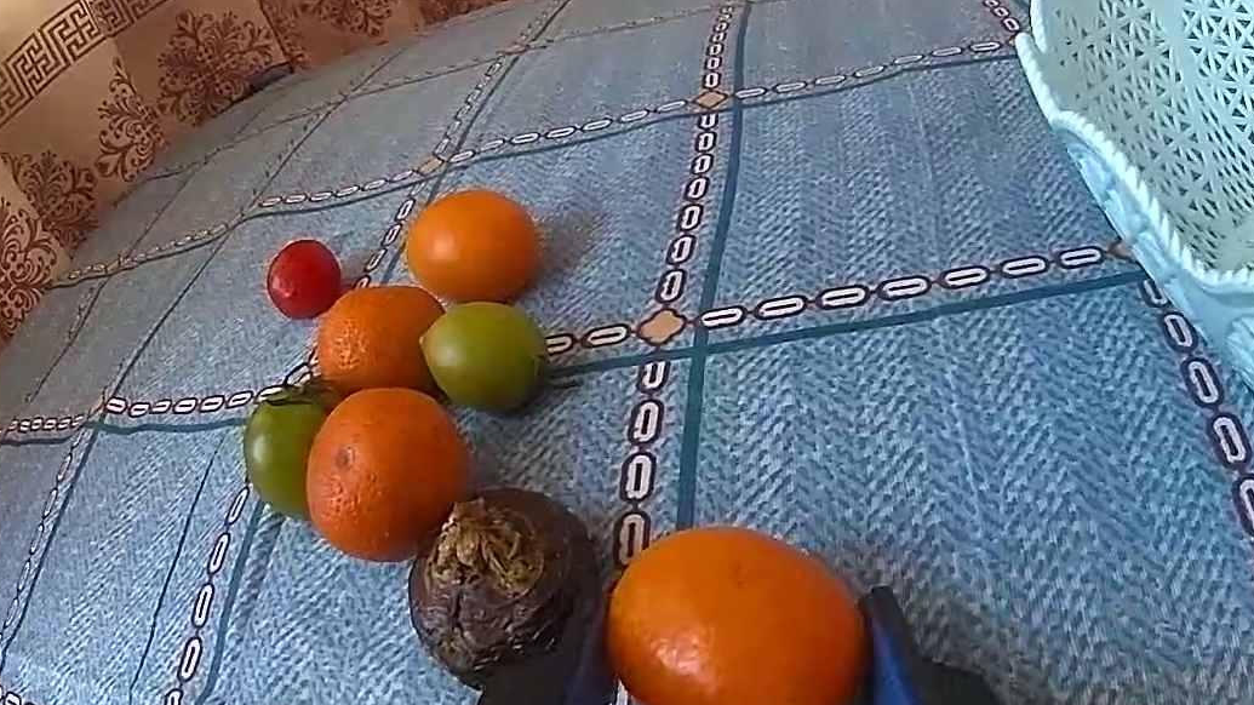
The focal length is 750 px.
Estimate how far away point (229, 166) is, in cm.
37.6
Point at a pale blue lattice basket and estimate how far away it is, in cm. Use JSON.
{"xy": [1225, 107], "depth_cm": 16.9}
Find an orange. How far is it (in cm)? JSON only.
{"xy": [734, 637], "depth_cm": 10.2}
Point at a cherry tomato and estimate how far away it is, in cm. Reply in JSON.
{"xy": [303, 276], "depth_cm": 23.2}
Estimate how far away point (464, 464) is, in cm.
15.5
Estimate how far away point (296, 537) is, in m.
0.173
